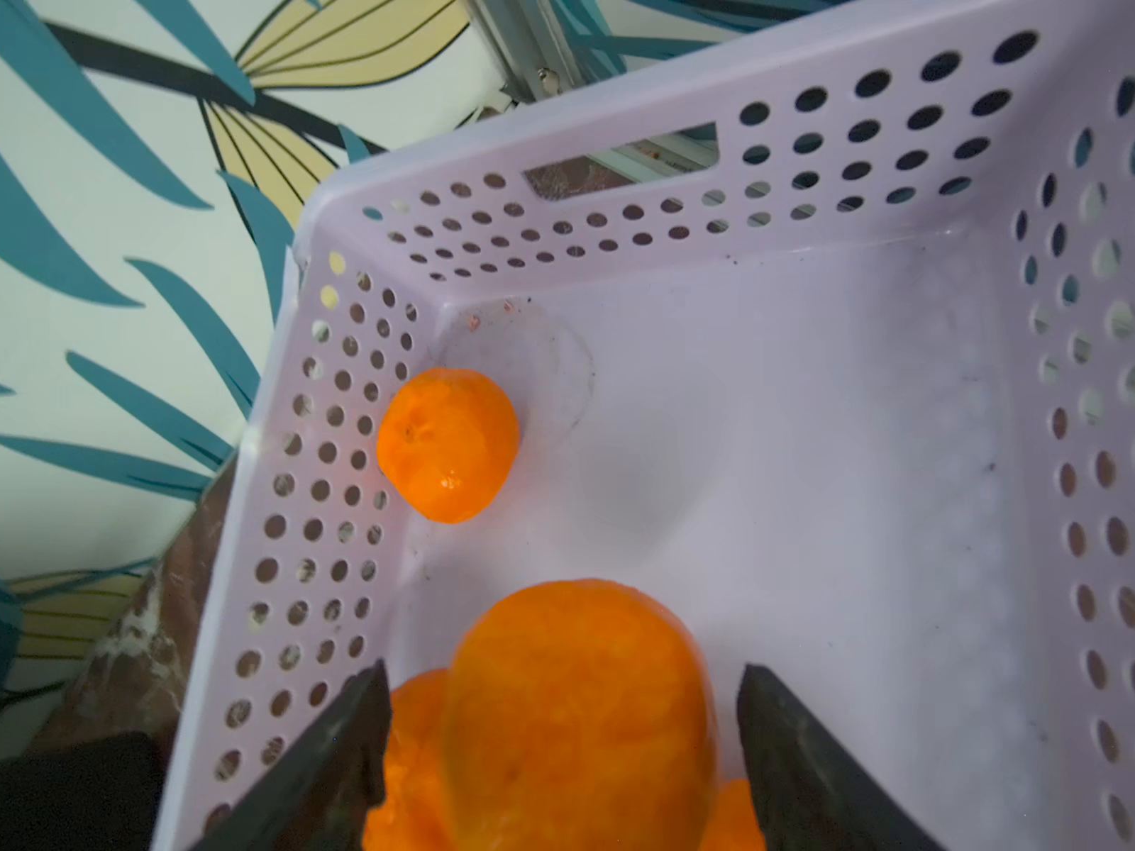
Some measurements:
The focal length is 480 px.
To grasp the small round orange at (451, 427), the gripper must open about 5.7 centimetres.
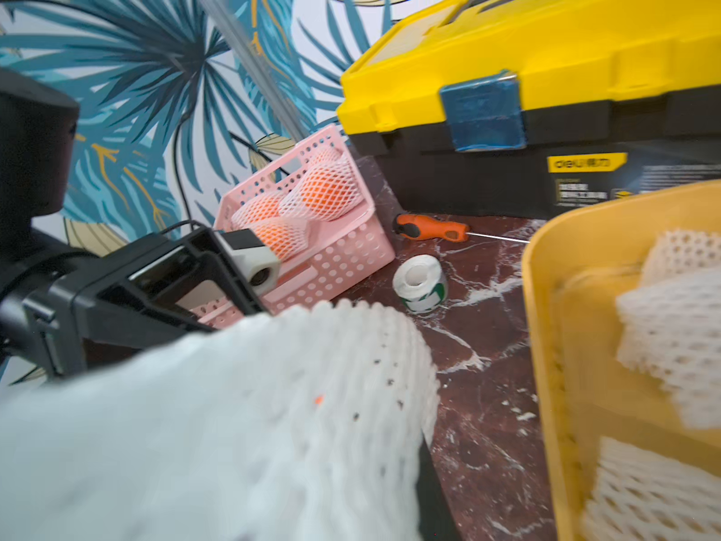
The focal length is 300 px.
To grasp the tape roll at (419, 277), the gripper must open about 5.0 centimetres.
